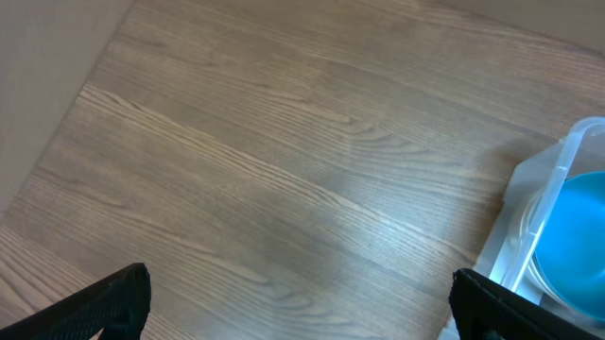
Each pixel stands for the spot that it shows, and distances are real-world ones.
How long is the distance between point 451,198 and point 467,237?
2.37 inches

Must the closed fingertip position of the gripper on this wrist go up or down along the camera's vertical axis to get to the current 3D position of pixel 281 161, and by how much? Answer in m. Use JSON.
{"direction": "up", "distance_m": 0.049}

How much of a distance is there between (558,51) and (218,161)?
0.579 m

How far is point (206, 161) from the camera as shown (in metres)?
0.508

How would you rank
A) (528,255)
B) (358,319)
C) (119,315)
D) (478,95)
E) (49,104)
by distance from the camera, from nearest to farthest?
(119,315)
(528,255)
(358,319)
(478,95)
(49,104)

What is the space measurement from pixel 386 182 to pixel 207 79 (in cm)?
35.1

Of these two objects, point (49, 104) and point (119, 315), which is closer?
point (119, 315)

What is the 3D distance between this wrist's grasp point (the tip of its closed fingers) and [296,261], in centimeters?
38.4

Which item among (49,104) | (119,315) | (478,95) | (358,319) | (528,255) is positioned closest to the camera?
(119,315)

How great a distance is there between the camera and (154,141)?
1.719 ft

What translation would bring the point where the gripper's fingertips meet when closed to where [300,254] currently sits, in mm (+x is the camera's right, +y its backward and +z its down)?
(-4, -372, 93)

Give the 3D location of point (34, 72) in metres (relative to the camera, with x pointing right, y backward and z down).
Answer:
(-0.430, -0.485, -0.158)

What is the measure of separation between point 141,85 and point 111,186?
0.186 m

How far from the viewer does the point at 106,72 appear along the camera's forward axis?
22.04 inches

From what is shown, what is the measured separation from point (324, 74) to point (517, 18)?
0.322m

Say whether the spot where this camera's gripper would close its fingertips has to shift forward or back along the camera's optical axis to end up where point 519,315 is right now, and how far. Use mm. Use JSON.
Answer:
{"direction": "back", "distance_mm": 29}

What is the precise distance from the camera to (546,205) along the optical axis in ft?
1.060

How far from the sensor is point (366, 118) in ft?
1.635

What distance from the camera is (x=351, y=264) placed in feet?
1.502

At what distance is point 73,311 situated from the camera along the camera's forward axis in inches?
2.55

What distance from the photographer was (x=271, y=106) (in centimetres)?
51.7

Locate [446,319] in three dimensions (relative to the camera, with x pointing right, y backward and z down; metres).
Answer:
(0.203, -0.432, 0.211)

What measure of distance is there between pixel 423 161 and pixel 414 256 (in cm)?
14.6

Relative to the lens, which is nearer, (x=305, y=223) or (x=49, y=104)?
(x=305, y=223)

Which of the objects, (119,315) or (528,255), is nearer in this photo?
(119,315)

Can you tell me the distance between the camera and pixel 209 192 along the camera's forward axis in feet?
1.634

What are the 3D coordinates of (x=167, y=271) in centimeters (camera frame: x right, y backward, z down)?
(-21.3, -48.0, 15.8)
